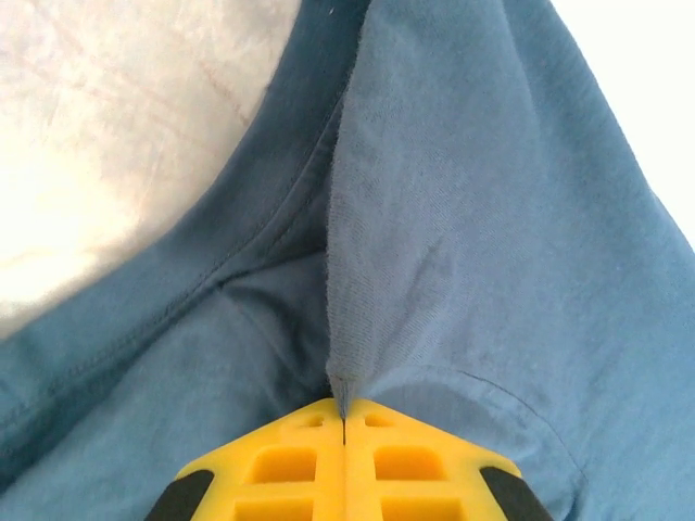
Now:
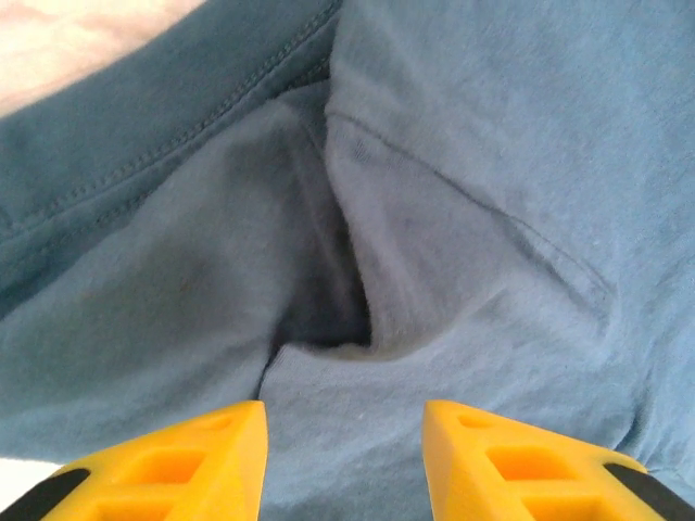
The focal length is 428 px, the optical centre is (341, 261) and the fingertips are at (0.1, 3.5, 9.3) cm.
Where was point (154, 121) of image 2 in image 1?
[130, 313]
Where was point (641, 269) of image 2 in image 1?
[574, 377]
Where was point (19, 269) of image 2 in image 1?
[28, 434]
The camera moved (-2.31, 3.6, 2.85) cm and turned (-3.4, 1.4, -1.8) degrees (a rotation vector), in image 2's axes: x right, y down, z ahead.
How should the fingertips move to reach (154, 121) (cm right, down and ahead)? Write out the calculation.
Match in image 1: (130, 313)
Lens distortion: small
Without the rotation = (130, 313) rotated by (3.4, -1.4, 1.8) degrees = (117, 281)
Disparity in y = 281 - 121 = 160 px
Pixels from centre = 281 - 261 = 20 px
Depth = (focal length * move down - pixels from centre * move ahead) / disparity = (428 * 3.6 - 20 * 2.85) / 160 = (1540.8 - 57) / 160 = 1483.8 / 160 = 9.3 cm
Right of the camera = (x - centre x) * depth / focal length = (154 - 341) * 9.3 / 428 = -4.1 cm
Down from the camera = (y - centre y) * depth / focal length = (121 - 261) * 9.3 / 428 = -3.0 cm
Offset = (right, down, depth) - fingertips = (-4.1, -3.0, 9.3) - (0.1, 3.5, 9.3) = (-4.2, -6.5, 0.0) cm
Between the fingers? no
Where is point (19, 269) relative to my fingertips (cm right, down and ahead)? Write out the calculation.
Match in image 1: (28, 434)
Lens distortion: small
Without the rotation = (28, 434) rotated by (3.4, -1.4, 1.8) degrees = (14, 398)
Disparity in y = 398 - 269 = 129 px
Pixels from centre = 398 - 261 = 137 px
Depth = (focal length * move down - pixels from centre * move ahead) / disparity = (428 * 3.6 - 137 * 2.85) / 129 = (1540.8 - 390.45) / 129 = 1150.35 / 129 = 8.9 cm
Right of the camera = (x - centre x) * depth / focal length = (19 - 341) * 8.9 / 428 = -6.7 cm
Down from the camera = (y - centre y) * depth / focal length = (269 - 261) * 8.9 / 428 = 0.2 cm
Offset = (right, down, depth) - fingertips = (-6.7, 0.2, 8.9) - (0.1, 3.5, 9.3) = (-6.8, -3.3, -0.4) cm
Between the fingers? no
